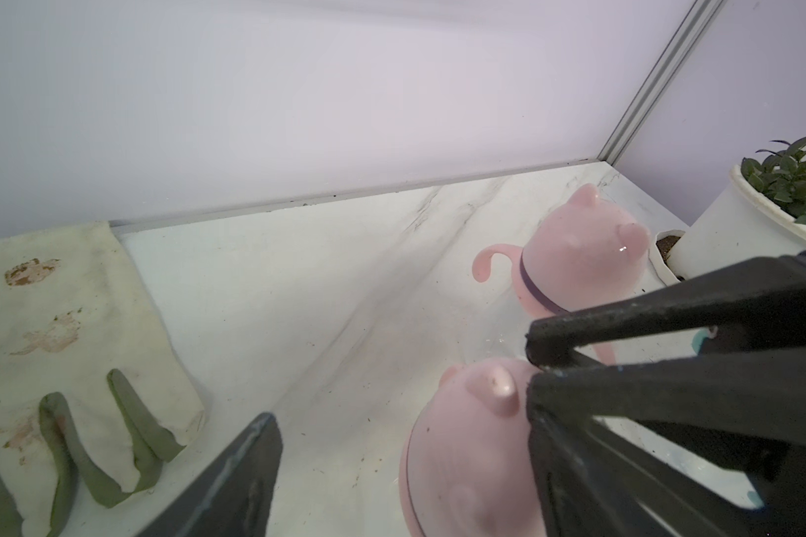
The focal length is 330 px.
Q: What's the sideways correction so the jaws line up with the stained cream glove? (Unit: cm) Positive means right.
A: -24.3
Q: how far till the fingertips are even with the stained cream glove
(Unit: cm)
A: 10.5
